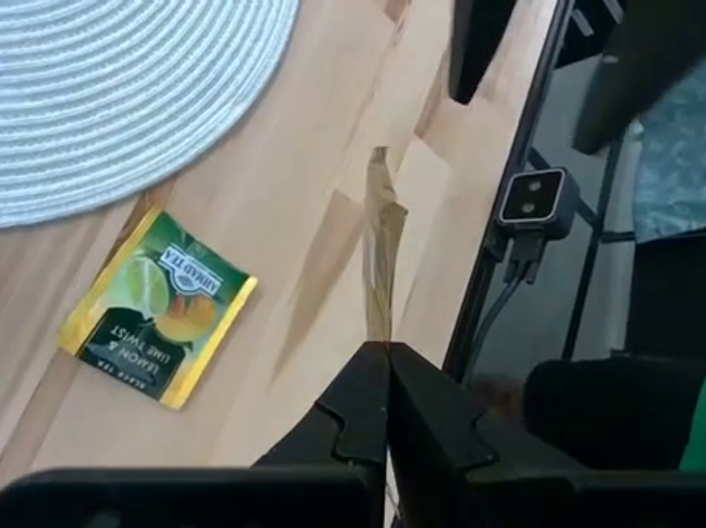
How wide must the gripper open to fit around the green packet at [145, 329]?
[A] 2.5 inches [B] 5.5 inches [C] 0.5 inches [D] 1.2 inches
[A] 2.5 inches
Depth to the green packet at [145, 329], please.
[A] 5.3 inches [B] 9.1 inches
[B] 9.1 inches
